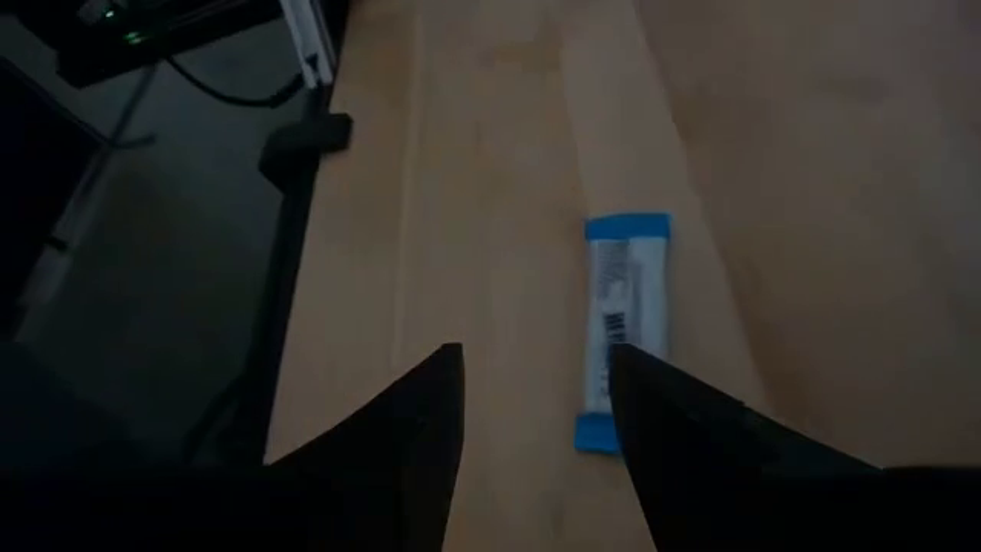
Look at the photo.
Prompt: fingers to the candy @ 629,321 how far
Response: Roughly 3.0 in.

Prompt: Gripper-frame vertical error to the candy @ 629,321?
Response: Down 0.8 in.

